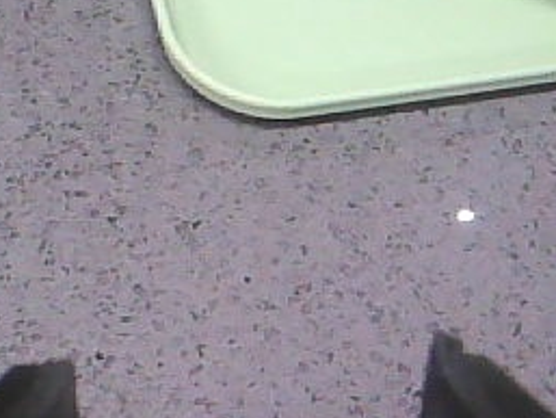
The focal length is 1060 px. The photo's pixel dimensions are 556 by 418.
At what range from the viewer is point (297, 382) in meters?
0.271

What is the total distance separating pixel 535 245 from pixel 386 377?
0.062 m

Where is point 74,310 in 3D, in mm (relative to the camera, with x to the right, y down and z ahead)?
(-52, 26, 272)

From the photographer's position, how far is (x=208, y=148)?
11.96 inches

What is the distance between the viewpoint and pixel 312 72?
321mm

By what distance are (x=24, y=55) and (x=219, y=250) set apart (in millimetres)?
86

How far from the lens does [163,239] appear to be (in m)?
0.286

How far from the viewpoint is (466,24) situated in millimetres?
340

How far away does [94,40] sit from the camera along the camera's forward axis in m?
0.319

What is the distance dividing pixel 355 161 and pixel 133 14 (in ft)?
0.276

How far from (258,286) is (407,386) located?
0.046 meters

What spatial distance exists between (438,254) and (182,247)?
0.071 meters

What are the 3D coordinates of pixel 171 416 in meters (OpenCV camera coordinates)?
(-0.026, 0.051, 0.261)

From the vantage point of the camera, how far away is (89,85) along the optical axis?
1.017 ft

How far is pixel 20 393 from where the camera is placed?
10.7cm

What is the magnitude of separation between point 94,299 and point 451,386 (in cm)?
17.9

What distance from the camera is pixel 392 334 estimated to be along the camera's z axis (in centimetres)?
28.1

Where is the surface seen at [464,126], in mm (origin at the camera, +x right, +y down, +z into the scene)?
(56, -25, 321)
